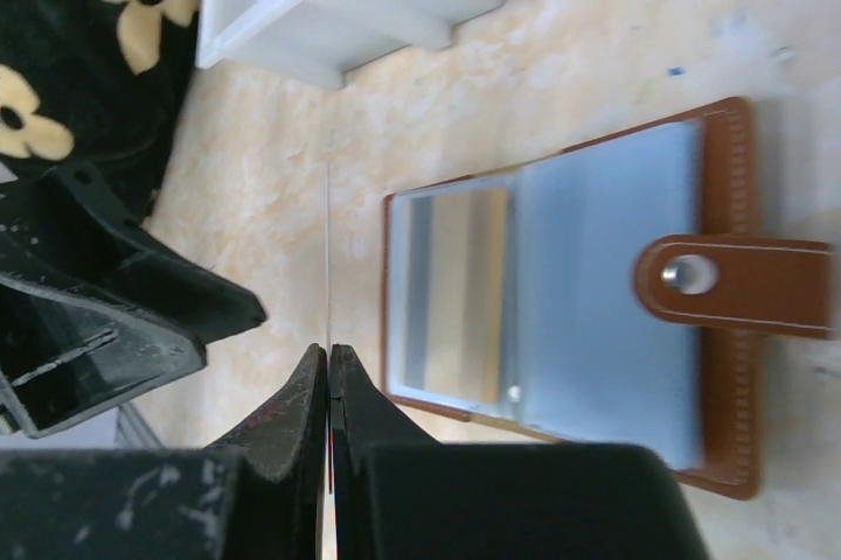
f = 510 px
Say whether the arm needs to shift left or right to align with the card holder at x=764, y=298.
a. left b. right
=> b.
